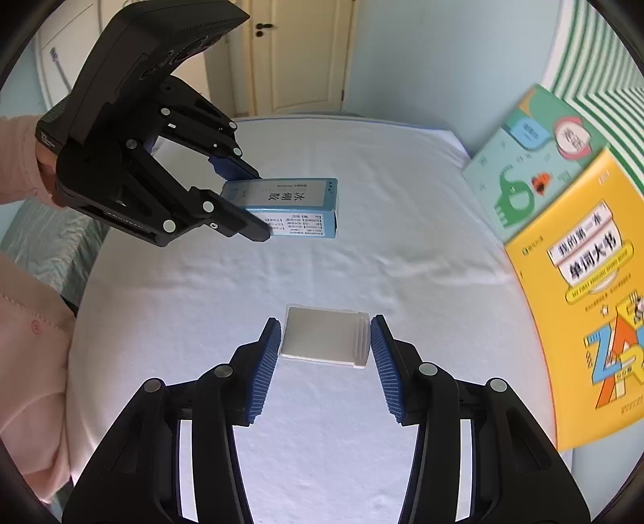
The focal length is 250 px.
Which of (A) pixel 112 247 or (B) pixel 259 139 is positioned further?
(B) pixel 259 139

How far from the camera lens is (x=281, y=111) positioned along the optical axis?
172.4cm

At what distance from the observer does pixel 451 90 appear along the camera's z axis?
0.462m

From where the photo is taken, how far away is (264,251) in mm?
266

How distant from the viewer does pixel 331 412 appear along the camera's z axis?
0.185 metres

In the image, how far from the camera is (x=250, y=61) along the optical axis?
1362 millimetres

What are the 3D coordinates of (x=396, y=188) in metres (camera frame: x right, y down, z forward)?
(0.101, -0.102, 0.342)

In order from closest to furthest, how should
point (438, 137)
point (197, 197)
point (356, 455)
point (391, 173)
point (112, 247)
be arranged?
point (197, 197) < point (356, 455) < point (112, 247) < point (391, 173) < point (438, 137)

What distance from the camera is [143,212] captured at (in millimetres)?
86

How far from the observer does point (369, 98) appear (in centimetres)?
111.1

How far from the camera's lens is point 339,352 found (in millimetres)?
122

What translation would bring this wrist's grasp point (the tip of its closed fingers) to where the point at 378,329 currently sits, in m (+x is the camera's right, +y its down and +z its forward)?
(0.022, -0.005, -0.021)

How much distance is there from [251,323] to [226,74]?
199.5 centimetres

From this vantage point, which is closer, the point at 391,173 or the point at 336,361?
the point at 336,361

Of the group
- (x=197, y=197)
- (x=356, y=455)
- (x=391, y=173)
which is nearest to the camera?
(x=197, y=197)

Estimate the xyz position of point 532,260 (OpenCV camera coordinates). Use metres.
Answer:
(0.283, 0.002, 0.256)

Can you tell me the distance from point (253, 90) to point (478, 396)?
220.1cm

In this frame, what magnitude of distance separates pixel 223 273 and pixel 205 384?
7.70 inches

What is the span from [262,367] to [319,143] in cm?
38.6

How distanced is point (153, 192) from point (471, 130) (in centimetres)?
57.6

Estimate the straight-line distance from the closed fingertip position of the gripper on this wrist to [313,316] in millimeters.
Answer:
11

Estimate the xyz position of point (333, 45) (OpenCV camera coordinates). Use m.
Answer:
(0.050, -1.625, 1.373)

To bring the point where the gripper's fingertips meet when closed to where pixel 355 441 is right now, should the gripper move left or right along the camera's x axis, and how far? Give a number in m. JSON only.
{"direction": "right", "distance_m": 0.023}

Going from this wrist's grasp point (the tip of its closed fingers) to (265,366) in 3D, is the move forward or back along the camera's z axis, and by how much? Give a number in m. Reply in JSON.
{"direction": "back", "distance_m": 0.040}

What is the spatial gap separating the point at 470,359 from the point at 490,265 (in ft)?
0.460

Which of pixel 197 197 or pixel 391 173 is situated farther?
pixel 391 173

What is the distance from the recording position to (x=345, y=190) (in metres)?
0.327
